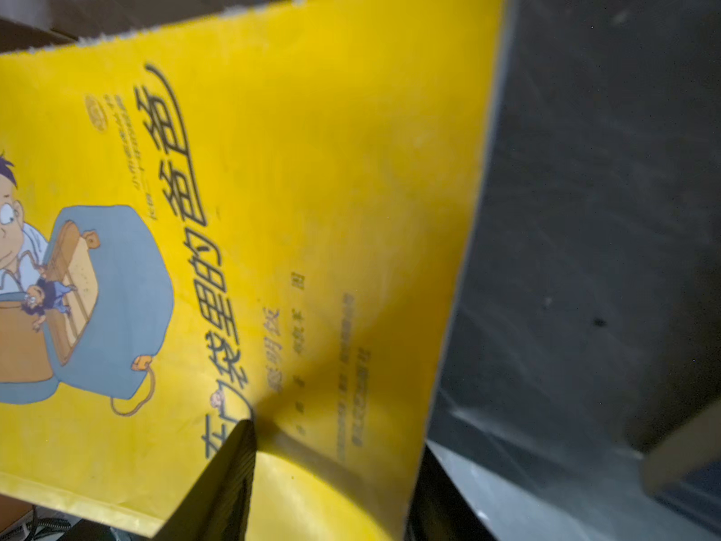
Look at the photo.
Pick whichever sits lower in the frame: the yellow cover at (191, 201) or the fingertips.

The fingertips are lower in the frame.

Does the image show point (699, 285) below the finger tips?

No.

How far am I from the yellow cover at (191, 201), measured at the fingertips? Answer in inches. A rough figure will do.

3 inches from the fingertips.

